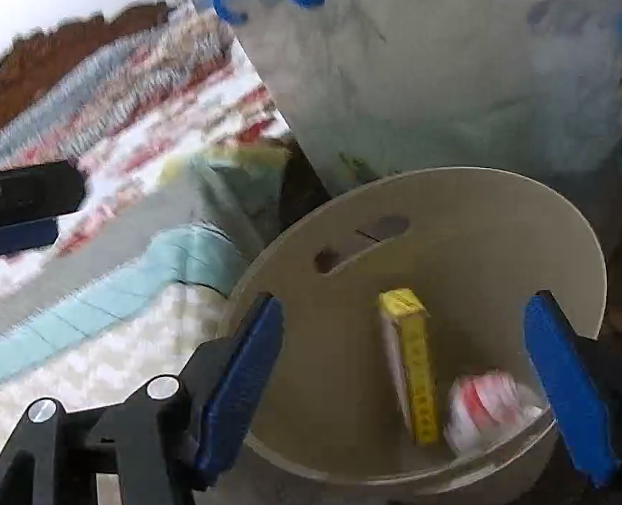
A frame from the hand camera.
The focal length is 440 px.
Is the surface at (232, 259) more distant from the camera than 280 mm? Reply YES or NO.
YES
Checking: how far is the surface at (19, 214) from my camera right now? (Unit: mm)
Somewhere near 126 mm.
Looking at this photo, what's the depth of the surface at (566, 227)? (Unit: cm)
I'd say 20.9 cm.
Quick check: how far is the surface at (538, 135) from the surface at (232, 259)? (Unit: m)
It comes to 0.257 m.
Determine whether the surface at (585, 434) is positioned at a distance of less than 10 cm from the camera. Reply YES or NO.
YES
